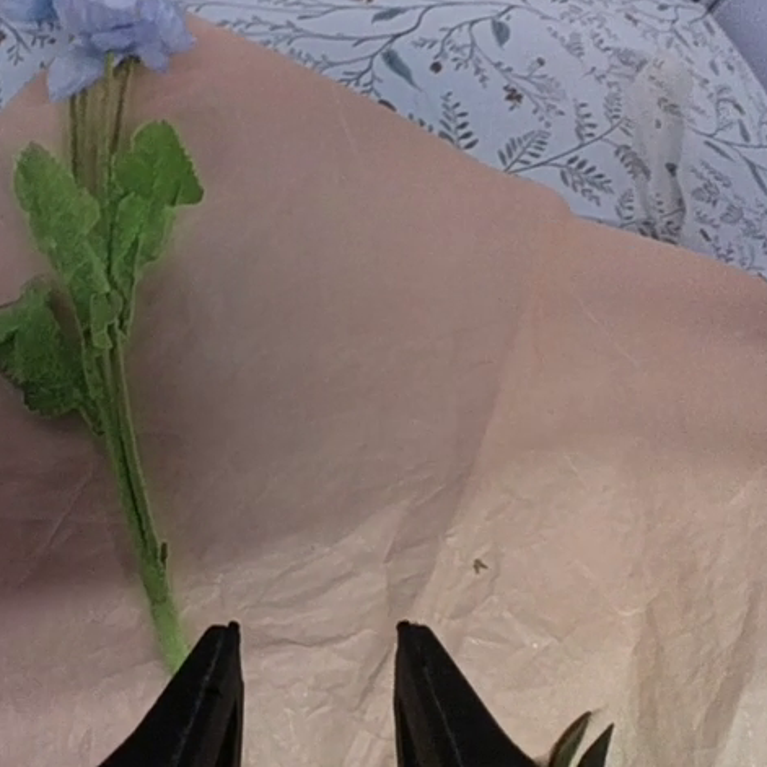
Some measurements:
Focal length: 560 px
(1) Pretend the robot grabs the green leaf at pixel (23,342) and brings it to the paper at pixel (414,375). Does the gripper carry it left or right in the frame?
Solution: right
(2) would the gripper's fingertips end up short of the paper at pixel (414,375) after going 7.4 cm forward? (yes/no)
Solution: Yes
